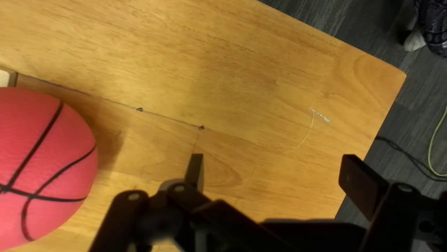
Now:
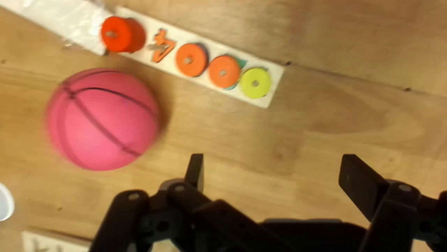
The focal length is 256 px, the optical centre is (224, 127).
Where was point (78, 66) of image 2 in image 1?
out of view
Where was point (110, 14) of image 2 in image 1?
out of view
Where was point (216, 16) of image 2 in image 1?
out of view
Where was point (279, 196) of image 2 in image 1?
out of view
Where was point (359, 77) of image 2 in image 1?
[81, 88]
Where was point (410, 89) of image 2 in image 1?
[143, 108]
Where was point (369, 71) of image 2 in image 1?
[93, 82]
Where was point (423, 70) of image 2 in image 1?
[154, 89]
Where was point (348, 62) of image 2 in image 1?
[63, 68]
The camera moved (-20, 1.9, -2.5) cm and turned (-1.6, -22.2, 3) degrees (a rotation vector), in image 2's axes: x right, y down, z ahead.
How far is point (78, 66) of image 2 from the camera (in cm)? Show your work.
In image 1: out of view, so can't triangulate
Depth ≈ 35.3 cm
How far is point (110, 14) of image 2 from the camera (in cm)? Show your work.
In image 1: out of view, so can't triangulate
Depth ≈ 30.5 cm
